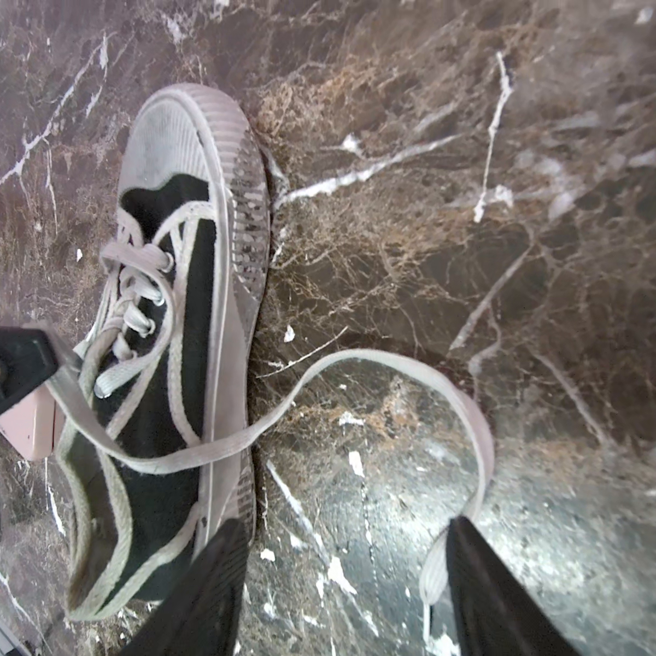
1. Taking the pink case seen at 31,425 as the reference point, is the shoe seen at 147,388 to the right or to the left in the picture?
right
2. With the camera as the reference point, is the pink case seen at 31,425 farther or closer than the shoe seen at 147,388?
farther
